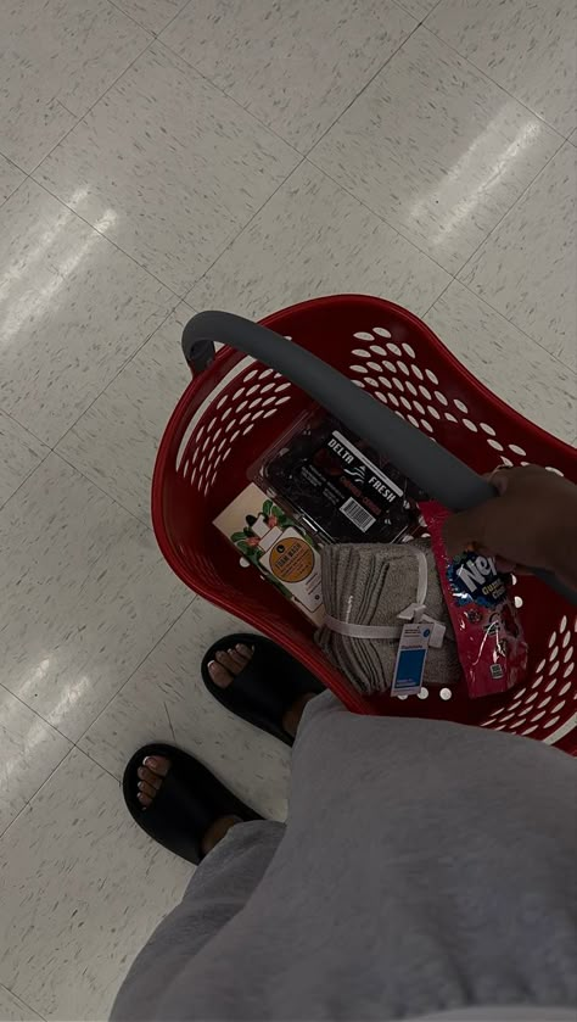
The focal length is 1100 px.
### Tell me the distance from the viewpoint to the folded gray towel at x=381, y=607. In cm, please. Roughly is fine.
127 centimetres

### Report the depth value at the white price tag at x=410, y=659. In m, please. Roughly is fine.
1.28 metres

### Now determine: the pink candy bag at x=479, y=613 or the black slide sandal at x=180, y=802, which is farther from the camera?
the black slide sandal

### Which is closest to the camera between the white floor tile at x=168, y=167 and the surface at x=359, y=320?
the surface at x=359, y=320

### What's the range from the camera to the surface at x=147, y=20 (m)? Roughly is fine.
1.64 metres

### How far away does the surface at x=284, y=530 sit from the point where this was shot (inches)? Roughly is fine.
53 inches

